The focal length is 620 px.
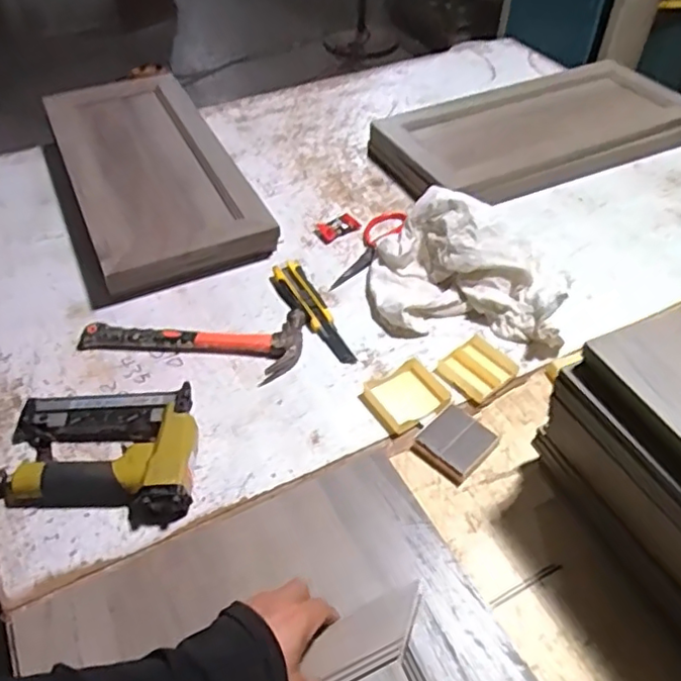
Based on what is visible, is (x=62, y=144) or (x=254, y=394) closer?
(x=254, y=394)

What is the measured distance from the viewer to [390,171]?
101.6cm

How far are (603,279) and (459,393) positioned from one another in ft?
0.97

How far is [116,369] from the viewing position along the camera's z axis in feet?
2.39

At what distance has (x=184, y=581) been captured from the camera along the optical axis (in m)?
0.56

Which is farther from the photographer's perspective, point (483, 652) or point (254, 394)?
point (254, 394)

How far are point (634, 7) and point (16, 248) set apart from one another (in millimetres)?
2000

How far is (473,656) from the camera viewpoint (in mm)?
516

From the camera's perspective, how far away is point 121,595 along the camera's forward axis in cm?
55.8

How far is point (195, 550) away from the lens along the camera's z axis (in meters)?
0.57

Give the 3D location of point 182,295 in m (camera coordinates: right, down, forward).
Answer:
(-0.207, -0.059, 0.813)

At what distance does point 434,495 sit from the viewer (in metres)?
0.62

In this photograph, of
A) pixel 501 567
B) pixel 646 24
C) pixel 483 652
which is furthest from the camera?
pixel 646 24

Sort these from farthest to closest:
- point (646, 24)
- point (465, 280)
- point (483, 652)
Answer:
1. point (646, 24)
2. point (465, 280)
3. point (483, 652)

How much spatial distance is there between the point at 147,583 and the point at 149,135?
697mm

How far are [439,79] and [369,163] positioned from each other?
1.160ft

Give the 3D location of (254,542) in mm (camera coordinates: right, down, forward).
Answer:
(-80, 186, 572)

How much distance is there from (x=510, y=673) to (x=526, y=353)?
0.36m

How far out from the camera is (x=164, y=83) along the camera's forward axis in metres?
1.08

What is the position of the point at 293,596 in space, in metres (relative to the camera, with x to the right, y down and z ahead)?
(-0.037, 0.200, 0.486)

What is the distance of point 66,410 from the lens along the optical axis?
2.132 feet

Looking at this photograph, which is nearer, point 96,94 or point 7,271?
point 7,271

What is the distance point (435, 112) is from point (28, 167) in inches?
25.80
